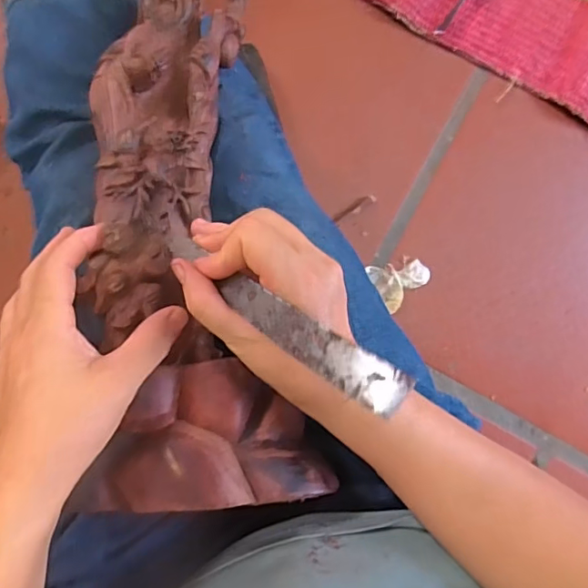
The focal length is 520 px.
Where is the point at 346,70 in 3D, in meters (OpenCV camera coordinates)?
(0.058, -0.249, 0.583)

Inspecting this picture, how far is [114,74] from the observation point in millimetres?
350

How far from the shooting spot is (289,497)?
0.301m

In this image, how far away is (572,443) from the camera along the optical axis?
0.614 meters

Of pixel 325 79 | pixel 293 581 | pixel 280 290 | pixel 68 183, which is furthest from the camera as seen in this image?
pixel 325 79

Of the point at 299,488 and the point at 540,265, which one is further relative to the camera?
the point at 540,265

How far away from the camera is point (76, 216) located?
1.229 feet

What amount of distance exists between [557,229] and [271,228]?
0.467 metres

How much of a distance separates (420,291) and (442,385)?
108mm

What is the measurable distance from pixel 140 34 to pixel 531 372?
1.710ft

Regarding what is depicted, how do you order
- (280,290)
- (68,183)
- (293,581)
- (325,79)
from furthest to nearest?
(325,79), (68,183), (293,581), (280,290)

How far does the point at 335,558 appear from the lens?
299 mm

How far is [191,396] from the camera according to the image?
30.2 centimetres

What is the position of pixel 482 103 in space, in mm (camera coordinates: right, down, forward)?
(218, -221, 610)

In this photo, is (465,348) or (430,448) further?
(465,348)

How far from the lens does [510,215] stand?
0.605 metres

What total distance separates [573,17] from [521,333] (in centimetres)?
37.5

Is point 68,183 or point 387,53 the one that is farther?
point 387,53

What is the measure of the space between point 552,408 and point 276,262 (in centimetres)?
48.4

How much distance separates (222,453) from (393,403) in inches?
4.47

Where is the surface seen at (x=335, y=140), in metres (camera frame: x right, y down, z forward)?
(0.046, -0.171, 0.582)

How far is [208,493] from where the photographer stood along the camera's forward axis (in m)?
0.280

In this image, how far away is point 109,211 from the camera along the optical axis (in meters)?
0.336
